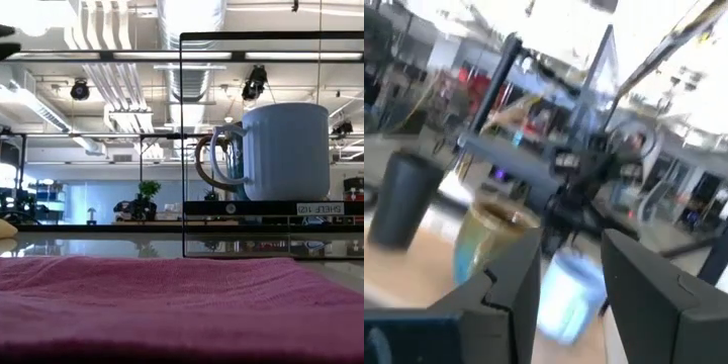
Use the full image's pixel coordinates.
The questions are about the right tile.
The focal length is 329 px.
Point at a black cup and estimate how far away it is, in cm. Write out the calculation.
Pixel: (403, 197)
Endpoints: (381, 247), (421, 155)
Span in the image = √((421 - 381)² + (247 - 155)²) = 100 px
Real span ≈ 14.2 cm
Depth = focal length × real span / span in the image = 329 × 14.2 / 100 = 46.7 cm
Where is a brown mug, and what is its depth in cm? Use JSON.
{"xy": [487, 238], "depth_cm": 40.5}
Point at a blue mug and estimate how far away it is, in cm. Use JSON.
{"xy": [568, 293], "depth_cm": 39.8}
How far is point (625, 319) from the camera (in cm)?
8.3
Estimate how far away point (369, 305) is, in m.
0.40
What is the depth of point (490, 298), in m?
0.06
